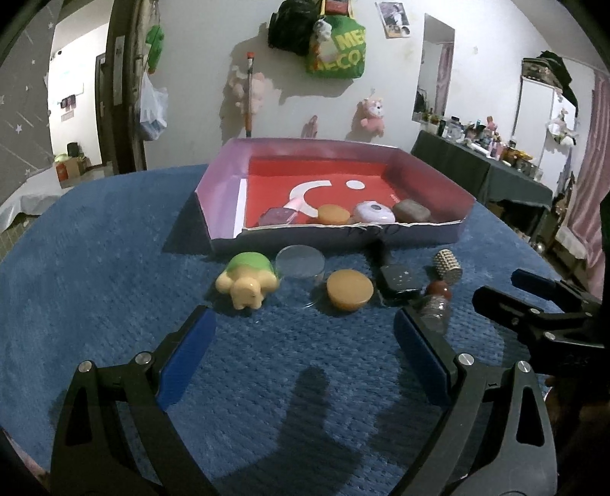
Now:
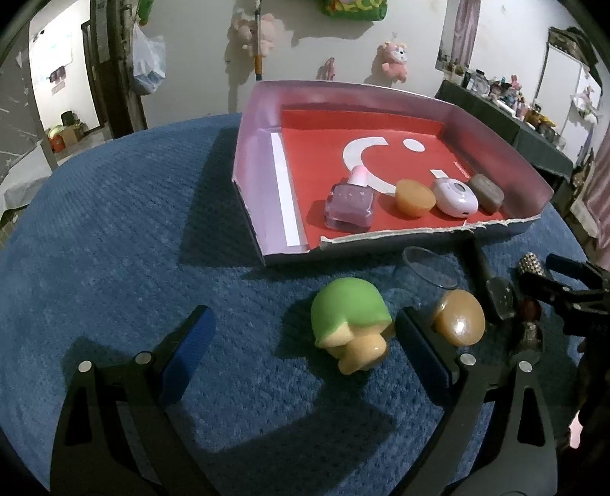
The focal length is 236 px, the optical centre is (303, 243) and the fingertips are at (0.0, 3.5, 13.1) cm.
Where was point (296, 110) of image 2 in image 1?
[262, 161]
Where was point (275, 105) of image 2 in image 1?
[247, 157]
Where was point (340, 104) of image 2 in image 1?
[300, 155]
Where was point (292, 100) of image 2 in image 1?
[258, 153]
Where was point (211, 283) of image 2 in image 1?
[180, 262]
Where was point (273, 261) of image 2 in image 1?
[217, 246]
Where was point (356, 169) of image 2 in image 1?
[292, 199]
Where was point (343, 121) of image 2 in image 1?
[299, 169]
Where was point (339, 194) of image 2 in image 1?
[270, 212]
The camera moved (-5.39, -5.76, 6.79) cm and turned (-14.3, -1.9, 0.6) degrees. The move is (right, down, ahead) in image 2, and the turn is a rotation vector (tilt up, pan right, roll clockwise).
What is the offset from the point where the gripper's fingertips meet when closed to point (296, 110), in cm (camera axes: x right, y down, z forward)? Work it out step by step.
Match in image 1: (262, 161)
Lens distortion: too large to triangulate
Depth ≈ 26.4 cm
Right of the camera ≈ -0.8 cm
Down from the camera ≈ -16.9 cm
Offset = (right, down, depth) - fingertips = (-0.8, -16.9, 26.4) - (0.0, 3.5, 13.1) = (-0.8, -20.4, 13.3) cm
Would closing now pinch that exact spot? no
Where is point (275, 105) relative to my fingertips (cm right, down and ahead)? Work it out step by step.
Match in image 1: (247, 157)
Lens distortion: too large to triangulate
Depth ≈ 26.0 cm
Right of the camera ≈ -3.4 cm
Down from the camera ≈ -17.5 cm
Offset = (right, down, depth) - fingertips = (-3.4, -17.5, 26.0) - (0.0, 3.5, 13.1) = (-3.4, -21.0, 12.9) cm
Would closing now pinch that exact spot? no
